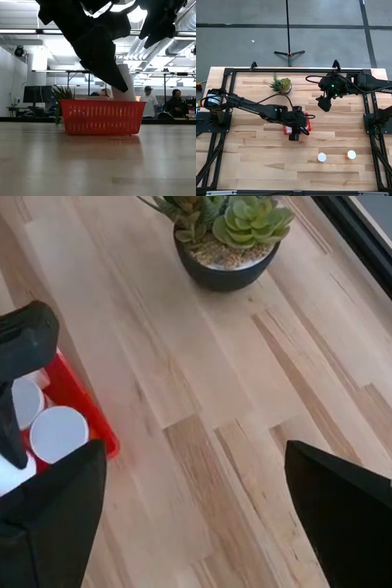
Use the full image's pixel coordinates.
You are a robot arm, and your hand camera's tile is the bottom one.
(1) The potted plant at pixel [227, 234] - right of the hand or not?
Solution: Yes.
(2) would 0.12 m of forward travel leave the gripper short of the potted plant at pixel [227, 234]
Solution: Yes.
